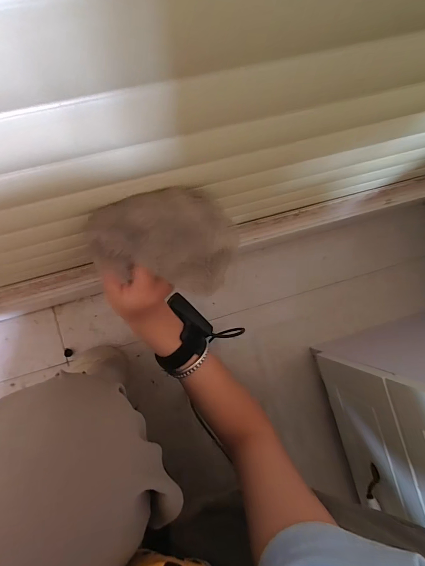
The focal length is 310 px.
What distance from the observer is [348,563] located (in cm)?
21.4

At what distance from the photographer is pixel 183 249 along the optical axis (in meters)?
0.230

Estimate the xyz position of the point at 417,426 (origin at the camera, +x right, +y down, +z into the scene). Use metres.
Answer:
(0.221, 0.155, 0.333)

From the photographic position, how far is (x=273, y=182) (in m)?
0.306

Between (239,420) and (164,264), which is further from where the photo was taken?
(239,420)

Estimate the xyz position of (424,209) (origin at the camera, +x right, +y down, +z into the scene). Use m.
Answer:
(0.451, -0.158, 0.658)

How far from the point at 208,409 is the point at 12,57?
34.9 centimetres

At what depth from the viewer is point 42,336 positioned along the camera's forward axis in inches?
22.15

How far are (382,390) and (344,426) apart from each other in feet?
0.612

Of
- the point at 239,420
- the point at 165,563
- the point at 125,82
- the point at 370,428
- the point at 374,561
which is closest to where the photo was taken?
the point at 125,82

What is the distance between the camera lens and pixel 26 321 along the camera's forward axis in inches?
22.07

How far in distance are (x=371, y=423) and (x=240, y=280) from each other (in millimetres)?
309

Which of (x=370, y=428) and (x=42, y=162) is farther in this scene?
(x=370, y=428)

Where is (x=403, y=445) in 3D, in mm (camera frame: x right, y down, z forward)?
(228, 194, 369)

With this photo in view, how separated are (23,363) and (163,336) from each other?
0.364 metres

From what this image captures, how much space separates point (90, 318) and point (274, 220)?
371 mm

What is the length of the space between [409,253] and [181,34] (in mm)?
668

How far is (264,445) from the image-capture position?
0.338 metres

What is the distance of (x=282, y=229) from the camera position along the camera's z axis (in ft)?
1.588

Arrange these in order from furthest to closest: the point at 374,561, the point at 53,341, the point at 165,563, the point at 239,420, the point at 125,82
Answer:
the point at 53,341 → the point at 239,420 → the point at 165,563 → the point at 374,561 → the point at 125,82

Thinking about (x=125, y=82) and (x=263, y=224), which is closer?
(x=125, y=82)

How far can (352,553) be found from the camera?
0.221 m

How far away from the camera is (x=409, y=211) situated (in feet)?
2.118
